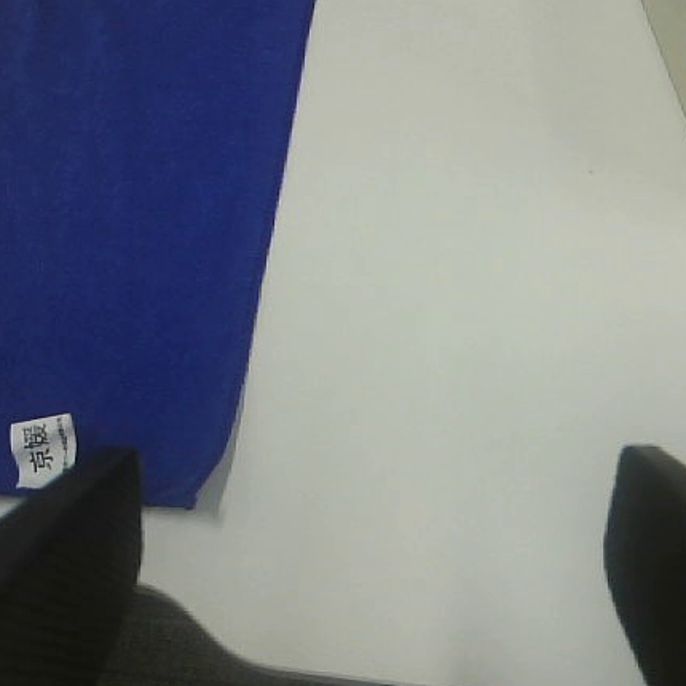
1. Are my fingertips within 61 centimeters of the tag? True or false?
true
